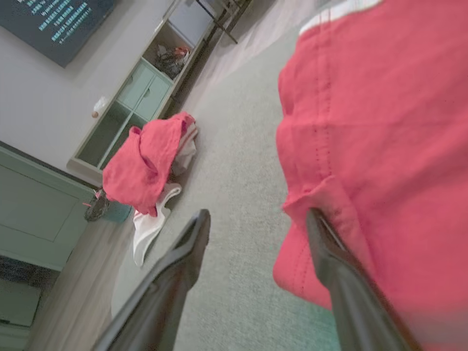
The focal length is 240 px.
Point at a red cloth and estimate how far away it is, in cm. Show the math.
Position in the image: (135, 173)
Endpoints: (125, 204), (159, 119)
Size in pixels = √((159 - 125)² + (204 - 119)²) = 92 px
Physical size ≈ 12.4 cm
Distance = focal length × physical size / size in pixels = 240 × 12.4 / 92 = 32.3 cm
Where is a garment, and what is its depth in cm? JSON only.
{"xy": [144, 240], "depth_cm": 31.0}
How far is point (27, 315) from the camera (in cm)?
223.0
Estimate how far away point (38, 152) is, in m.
1.683
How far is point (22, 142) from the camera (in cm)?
162.7
